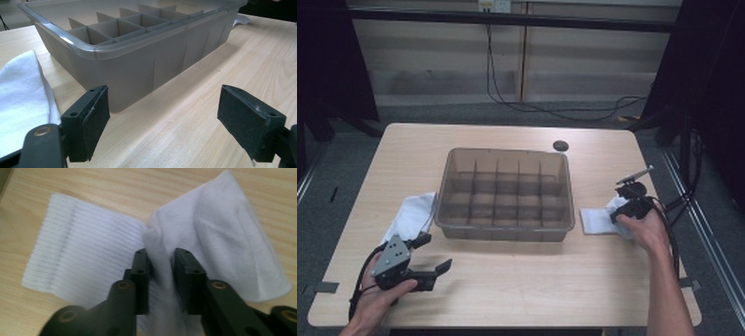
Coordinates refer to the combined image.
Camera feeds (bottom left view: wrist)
Find the distance between the white sock at pixel (105,252) and the spot at (256,297). -> 103 millimeters
Find the distance between the spot at (34,212) and the spot at (241,221). -> 148 millimeters
Find the distance between the spot at (45,236) and the spot at (193,310). -> 117 millimeters
Find the distance between the spot at (15,313) and the spot at (246,188). -> 198 millimeters
farther from camera: the white sock at pixel (105,252) than the spot at (256,297)? Yes or no? -> yes
Okay, the spot at (193,310) versus the spot at (34,212): which one's closer to the camera? -> the spot at (193,310)
